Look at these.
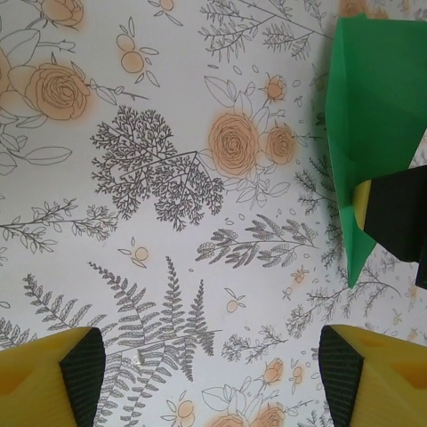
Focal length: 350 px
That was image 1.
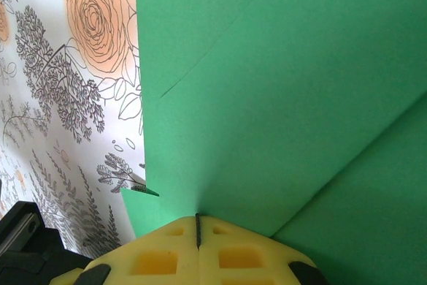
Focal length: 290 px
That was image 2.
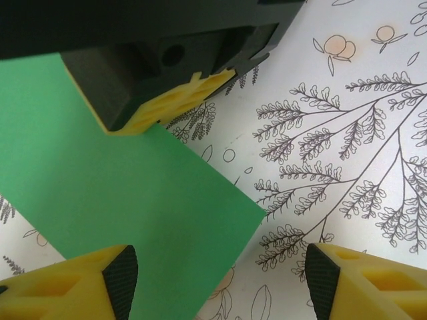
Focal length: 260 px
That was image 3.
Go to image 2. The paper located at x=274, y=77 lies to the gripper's right.
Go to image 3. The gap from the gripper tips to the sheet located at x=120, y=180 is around 6.4 cm.
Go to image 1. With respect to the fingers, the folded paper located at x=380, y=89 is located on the right.
